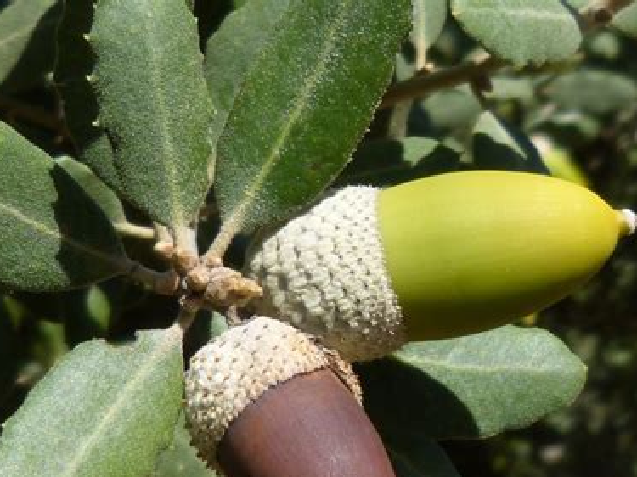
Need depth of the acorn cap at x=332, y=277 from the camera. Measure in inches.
7.7 in
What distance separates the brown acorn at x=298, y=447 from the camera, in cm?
18.5 cm
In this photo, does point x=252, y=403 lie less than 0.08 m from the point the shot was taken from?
Nope
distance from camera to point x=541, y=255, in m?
0.193 m
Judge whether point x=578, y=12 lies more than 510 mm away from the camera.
Nope
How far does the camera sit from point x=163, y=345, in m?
0.198 m
